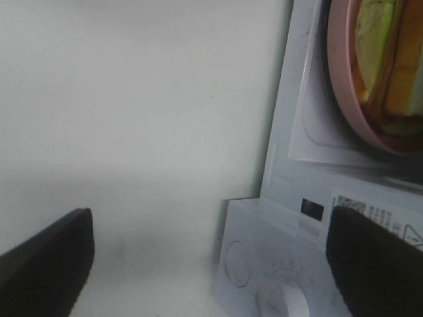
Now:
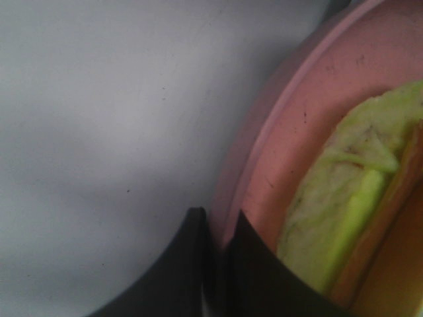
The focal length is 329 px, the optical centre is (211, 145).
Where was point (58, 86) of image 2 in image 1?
[155, 39]
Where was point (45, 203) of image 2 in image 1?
[171, 115]
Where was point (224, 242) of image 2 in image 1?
on the gripper
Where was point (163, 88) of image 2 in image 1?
[211, 20]
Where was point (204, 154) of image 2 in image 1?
[251, 59]
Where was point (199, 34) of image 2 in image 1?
out of view
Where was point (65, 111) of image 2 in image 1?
[163, 53]
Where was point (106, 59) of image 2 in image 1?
[174, 12]
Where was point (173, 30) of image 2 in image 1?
out of view
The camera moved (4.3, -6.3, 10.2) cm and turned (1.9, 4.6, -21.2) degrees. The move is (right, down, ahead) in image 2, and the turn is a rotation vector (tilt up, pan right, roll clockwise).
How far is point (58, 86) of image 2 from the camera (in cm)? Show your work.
Same point in image 1: (155, 39)
Lens distortion: small
With the camera's turn undone = (155, 39) rotated by (-1.9, -4.6, 21.2) degrees = (169, 32)
Disparity in x = 169 - 58 = 111 px
Pixels from centre = 169 - 211 = -42 px
Depth = (focal length * move right - pixels from centre * move ahead) / disparity = (329 * 4.3 - (-42) * 10.2) / 111 = (1414.7 - (-428.4)) / 111 = 1843.1 / 111 = 16.6 cm
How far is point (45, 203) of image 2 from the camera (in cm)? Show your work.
Same point in image 1: (171, 115)
Lens distortion: small
With the camera's turn undone = (171, 115) rotated by (-1.9, -4.6, 21.2) degrees = (156, 108)
Disparity in x = 156 - 45 = 111 px
Pixels from centre = 156 - 211 = -55 px
Depth = (focal length * move right - pixels from centre * move ahead) / disparity = (329 * 4.3 - (-55) * 10.2) / 111 = (1414.7 - (-561)) / 111 = 1975.7 / 111 = 17.8 cm
